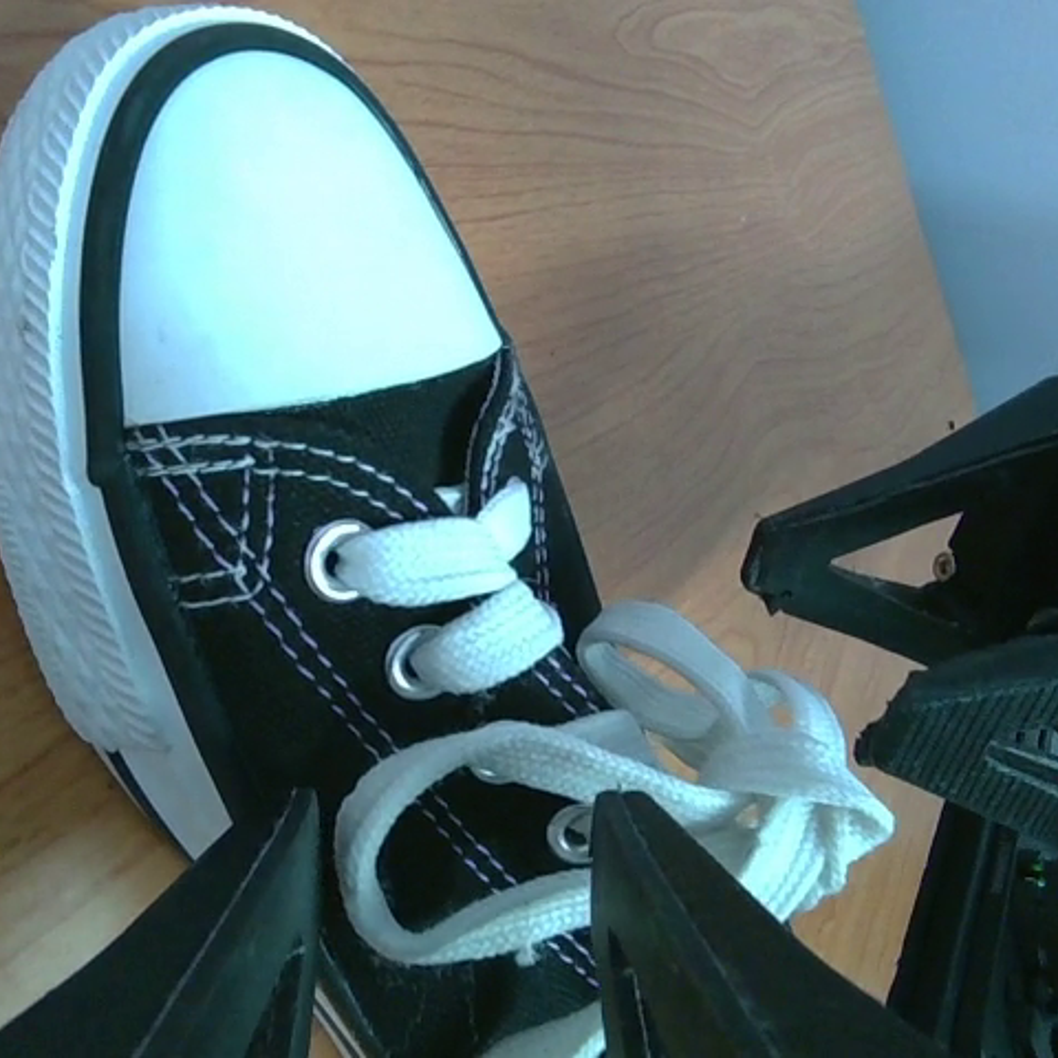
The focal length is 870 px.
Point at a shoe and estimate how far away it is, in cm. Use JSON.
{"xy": [287, 530], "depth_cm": 9.5}
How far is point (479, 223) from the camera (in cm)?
19.5
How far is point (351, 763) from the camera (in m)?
0.103
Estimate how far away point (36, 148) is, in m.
0.093
